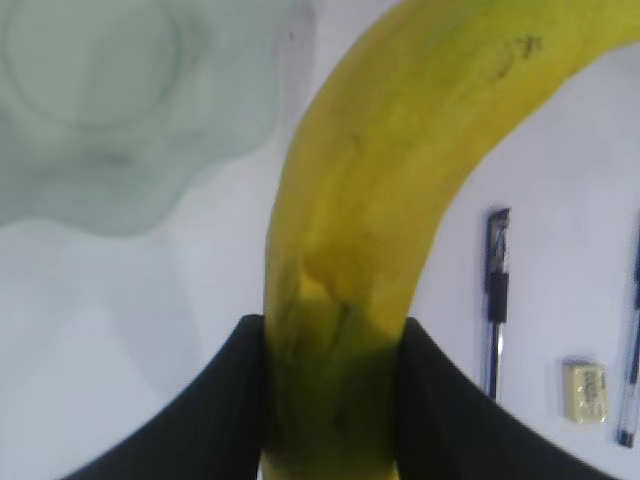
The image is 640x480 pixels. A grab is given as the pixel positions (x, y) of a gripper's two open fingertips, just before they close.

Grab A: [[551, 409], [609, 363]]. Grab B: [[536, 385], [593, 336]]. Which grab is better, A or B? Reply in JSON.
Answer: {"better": "A", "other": "slips"}

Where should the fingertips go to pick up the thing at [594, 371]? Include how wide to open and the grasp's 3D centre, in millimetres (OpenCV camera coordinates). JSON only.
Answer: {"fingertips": [[550, 395], [615, 388]], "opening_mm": 44, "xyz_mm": [158, 101, 298]}

